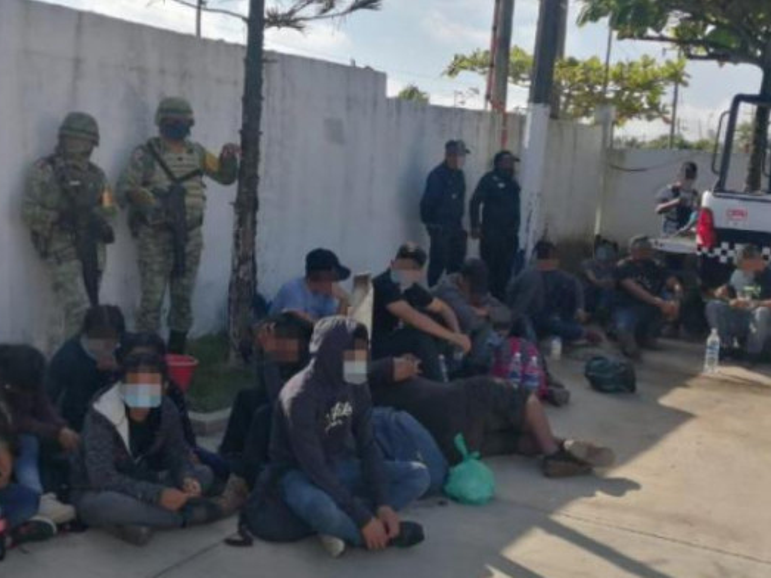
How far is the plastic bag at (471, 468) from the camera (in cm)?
535.9
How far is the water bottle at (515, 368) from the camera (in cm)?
715.6
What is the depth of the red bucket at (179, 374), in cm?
623.8
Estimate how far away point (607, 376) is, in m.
7.934
